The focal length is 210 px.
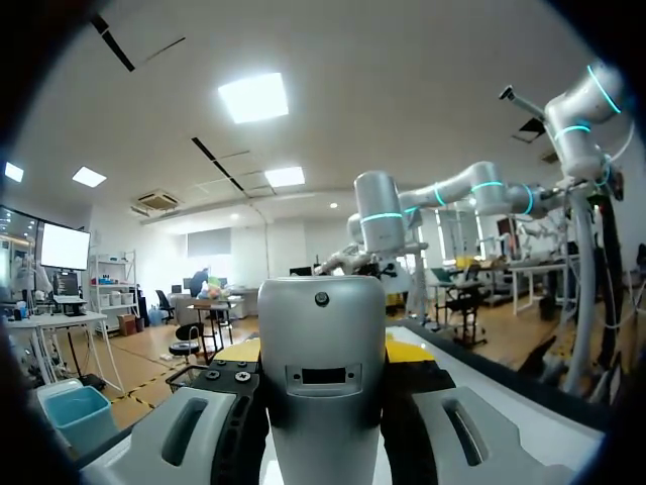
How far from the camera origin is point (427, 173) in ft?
11.567

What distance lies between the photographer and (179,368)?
5.713 ft

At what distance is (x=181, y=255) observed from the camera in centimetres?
508.9

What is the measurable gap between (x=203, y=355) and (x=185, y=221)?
351.7cm

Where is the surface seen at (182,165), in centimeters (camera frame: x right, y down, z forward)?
(-205.0, -119.0, 232.6)

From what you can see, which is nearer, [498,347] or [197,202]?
[498,347]

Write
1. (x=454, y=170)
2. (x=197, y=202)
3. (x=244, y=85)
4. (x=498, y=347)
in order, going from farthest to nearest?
(x=197, y=202) → (x=454, y=170) → (x=498, y=347) → (x=244, y=85)

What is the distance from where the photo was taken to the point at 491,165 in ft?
1.699

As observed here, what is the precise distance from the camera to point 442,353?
1.436 feet

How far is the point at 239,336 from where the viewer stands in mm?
3401

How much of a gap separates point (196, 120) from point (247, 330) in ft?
12.340

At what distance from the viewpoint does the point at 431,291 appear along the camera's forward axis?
3666 mm

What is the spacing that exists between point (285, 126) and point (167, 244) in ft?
15.766

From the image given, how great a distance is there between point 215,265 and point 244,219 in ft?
4.617

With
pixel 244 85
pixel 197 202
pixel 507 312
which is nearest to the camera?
pixel 244 85

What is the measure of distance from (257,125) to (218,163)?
960 mm

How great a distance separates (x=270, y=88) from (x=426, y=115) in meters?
1.741

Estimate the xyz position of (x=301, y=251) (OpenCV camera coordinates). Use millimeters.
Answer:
(-641, 33, 5137)

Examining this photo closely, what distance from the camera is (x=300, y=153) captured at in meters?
2.738

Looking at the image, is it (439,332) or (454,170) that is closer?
(439,332)

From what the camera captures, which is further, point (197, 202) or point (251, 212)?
point (251, 212)

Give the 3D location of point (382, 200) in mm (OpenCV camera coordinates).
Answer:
(120, -109, 455)

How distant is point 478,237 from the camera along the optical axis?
14.255ft
